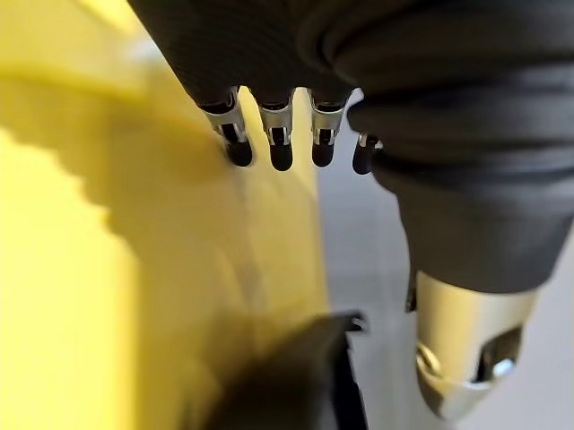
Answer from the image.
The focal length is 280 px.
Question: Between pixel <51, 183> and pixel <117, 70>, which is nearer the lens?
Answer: Pixel <51, 183>

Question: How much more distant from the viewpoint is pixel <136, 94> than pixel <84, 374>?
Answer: 1.1 inches

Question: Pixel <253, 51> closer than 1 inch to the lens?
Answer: No

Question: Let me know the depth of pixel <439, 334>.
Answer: 2.8 inches

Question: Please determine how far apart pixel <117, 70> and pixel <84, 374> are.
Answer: 4.0 inches

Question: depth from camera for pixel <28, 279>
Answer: 2.8 inches

